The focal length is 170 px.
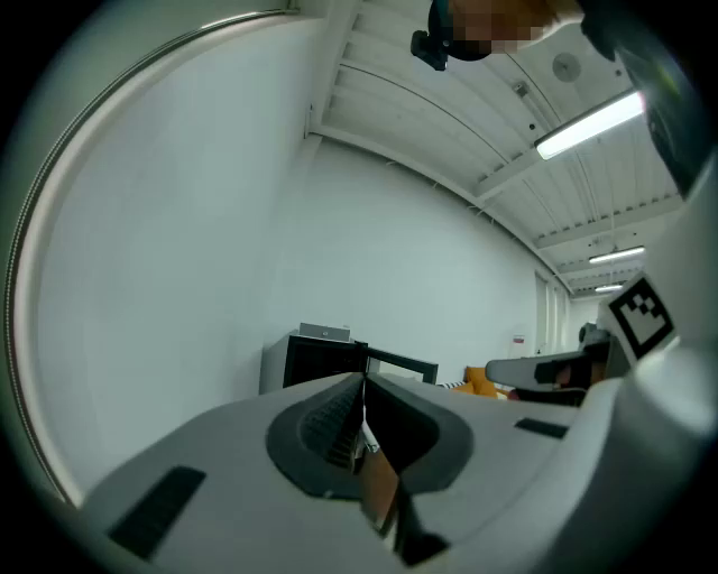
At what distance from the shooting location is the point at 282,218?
1.078 m

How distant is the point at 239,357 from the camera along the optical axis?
2.818 ft

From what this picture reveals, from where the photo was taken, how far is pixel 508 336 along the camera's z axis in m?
1.787

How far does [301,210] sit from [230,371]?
1.161m

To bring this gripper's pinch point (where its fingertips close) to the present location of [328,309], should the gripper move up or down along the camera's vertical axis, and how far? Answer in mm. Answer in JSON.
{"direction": "down", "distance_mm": 107}

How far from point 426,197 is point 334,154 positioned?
1013 millimetres

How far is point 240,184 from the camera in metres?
0.575

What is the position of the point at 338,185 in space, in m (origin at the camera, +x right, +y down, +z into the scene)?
(-0.182, -0.848, 1.286)

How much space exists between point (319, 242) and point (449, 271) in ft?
4.060

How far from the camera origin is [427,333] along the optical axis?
1377 millimetres

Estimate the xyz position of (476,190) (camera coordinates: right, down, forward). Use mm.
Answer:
(1399, -1169, 1642)

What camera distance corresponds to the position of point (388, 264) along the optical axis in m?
1.338

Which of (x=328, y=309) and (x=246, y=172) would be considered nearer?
(x=246, y=172)

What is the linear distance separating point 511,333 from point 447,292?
4.582ft

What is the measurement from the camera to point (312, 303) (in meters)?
1.110

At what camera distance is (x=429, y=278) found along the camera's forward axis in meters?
1.451

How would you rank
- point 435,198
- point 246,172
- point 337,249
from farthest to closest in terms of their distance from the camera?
point 435,198 > point 337,249 > point 246,172

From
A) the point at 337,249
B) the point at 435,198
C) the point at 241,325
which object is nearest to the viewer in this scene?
the point at 241,325

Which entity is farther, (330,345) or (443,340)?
(443,340)

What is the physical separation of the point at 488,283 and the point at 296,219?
2.133 metres

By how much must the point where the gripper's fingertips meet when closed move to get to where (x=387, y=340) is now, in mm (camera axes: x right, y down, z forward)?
(203, 359, 1143)

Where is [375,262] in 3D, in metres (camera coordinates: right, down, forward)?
(0.118, -0.185, 1.302)

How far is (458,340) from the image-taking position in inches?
58.43

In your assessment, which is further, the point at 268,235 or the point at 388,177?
the point at 388,177

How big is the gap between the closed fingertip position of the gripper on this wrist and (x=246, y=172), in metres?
0.898

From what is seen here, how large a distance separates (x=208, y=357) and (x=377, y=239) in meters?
1.306

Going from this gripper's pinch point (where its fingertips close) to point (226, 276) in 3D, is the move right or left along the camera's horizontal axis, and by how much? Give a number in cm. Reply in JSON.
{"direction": "left", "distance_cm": 61.4}
